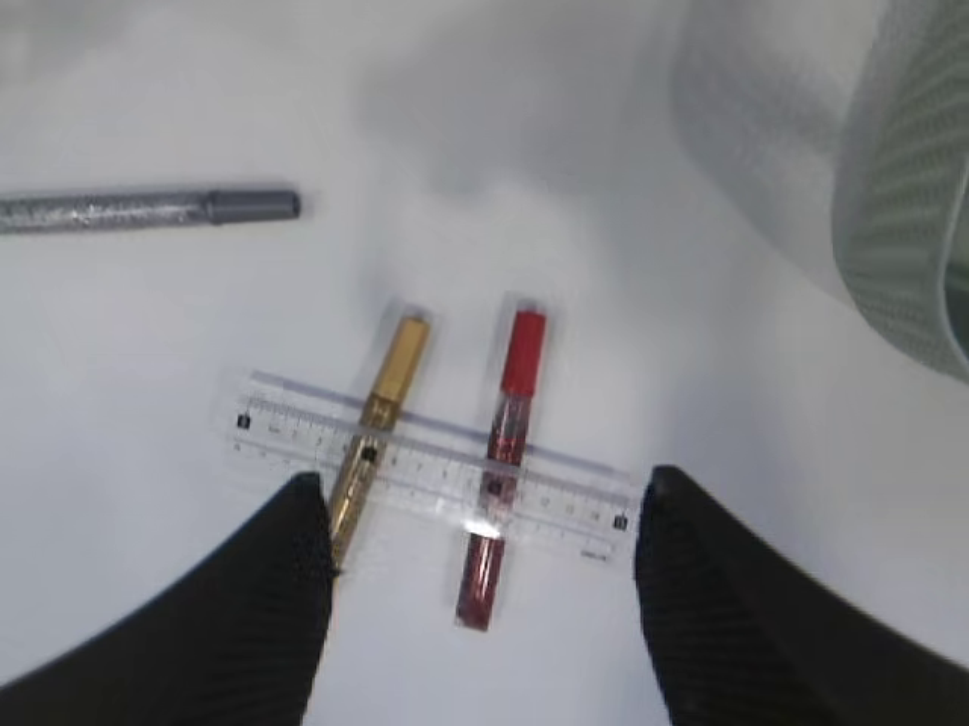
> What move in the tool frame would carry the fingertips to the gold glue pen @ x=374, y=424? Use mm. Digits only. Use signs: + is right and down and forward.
-39, 80, 153
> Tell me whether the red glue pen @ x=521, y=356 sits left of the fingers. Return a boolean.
False
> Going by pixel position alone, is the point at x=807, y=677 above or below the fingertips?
Below
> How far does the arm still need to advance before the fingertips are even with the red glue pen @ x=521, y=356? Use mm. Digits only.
156
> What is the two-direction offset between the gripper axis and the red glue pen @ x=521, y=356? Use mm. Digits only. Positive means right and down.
19, 52
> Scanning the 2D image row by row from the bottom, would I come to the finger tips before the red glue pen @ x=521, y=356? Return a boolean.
True
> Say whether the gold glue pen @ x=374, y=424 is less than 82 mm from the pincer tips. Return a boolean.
False
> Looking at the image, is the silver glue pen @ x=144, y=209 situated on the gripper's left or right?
left
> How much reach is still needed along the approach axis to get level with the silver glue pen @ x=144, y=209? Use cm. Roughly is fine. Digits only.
19
